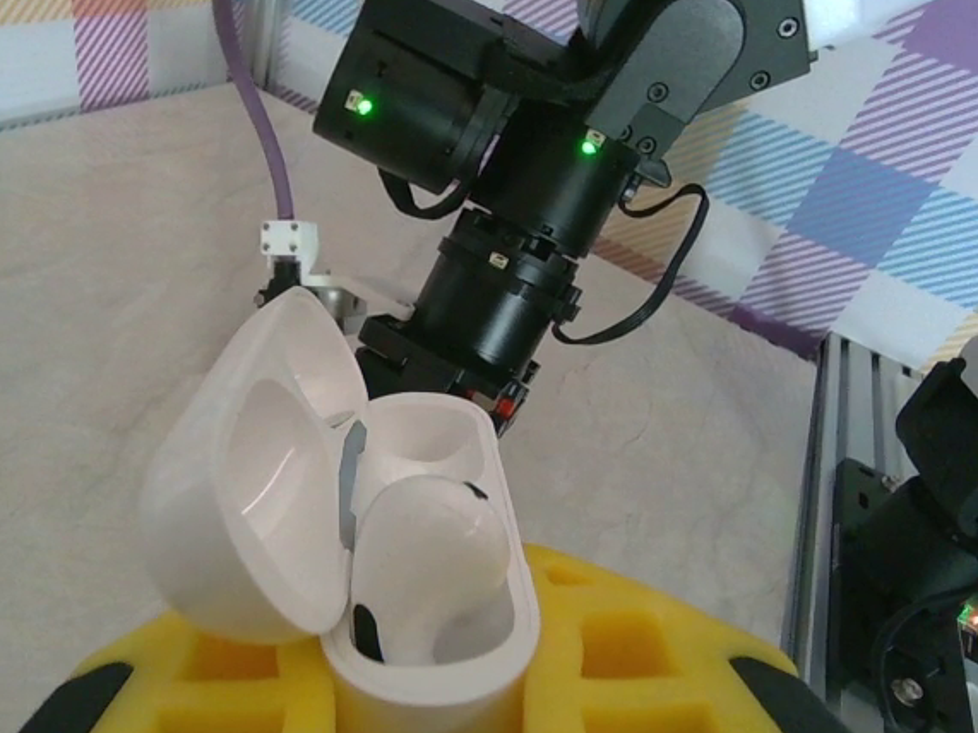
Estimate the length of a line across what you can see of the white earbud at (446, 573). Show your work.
Actual size ≈ 1.4 cm
Edge pixels: (354, 563), (504, 580)
Apparent size = √((504 - 354)² + (580 - 563)²) = 151 px
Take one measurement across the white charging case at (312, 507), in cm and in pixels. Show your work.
Actual size ≈ 3.7 cm
Edge pixels: (180, 417), (532, 656)
Apparent size = √((532 - 180)² + (656 - 417)²) = 425 px
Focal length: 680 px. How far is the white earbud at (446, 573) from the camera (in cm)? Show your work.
Depth = focal length × actual size / apparent size = 680 × 1.4 / 151 = 6.3 cm
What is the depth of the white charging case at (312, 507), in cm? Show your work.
Depth = focal length × actual size / apparent size = 680 × 3.7 / 425 = 5.9 cm
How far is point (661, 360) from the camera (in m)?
0.56
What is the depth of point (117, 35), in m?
0.68
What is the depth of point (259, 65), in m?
0.85
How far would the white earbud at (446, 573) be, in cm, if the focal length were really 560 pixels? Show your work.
Depth = focal length × actual size / apparent size = 560 × 1.4 / 151 = 5.2 cm
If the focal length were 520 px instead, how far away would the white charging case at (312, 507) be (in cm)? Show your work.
Depth = focal length × actual size / apparent size = 520 × 3.7 / 425 = 4.5 cm
